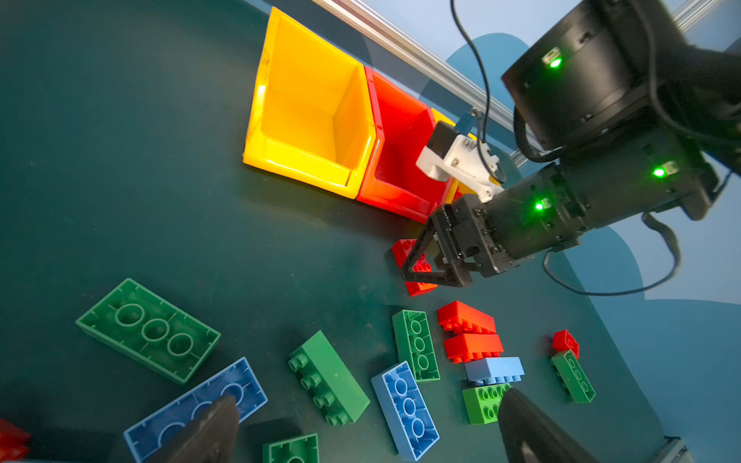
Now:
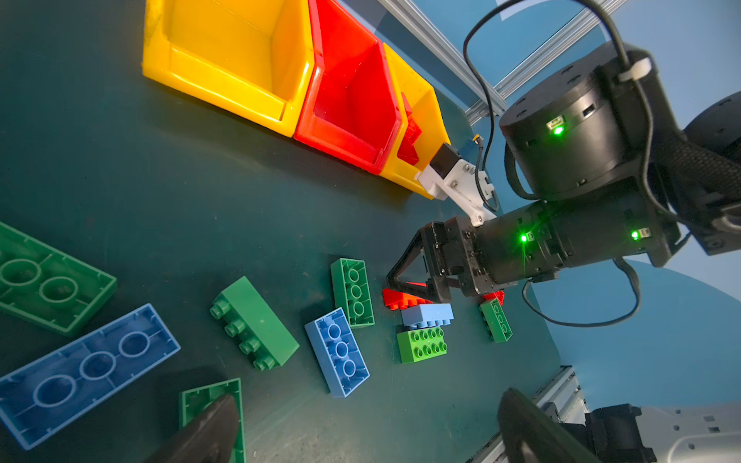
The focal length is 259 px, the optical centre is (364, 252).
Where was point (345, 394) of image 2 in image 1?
[416, 457]
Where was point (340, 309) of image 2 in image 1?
[406, 363]
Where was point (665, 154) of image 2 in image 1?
moved
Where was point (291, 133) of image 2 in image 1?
[354, 196]
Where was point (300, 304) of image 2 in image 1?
[365, 356]
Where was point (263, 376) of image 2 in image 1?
[335, 432]
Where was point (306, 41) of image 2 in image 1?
[368, 118]
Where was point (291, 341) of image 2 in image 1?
[363, 396]
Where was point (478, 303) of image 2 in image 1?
[548, 354]
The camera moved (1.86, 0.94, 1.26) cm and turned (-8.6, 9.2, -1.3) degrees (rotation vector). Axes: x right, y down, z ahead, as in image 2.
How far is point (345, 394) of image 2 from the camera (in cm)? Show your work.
In image 1: (416, 457)
Lens distortion: small, but non-square pixels can throw off triangulation
Depth by eye ≈ 21.2 cm
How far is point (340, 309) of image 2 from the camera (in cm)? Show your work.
In image 1: (406, 363)
Lens distortion: small, but non-square pixels can throw off triangulation
Depth by eye ≈ 23.5 cm
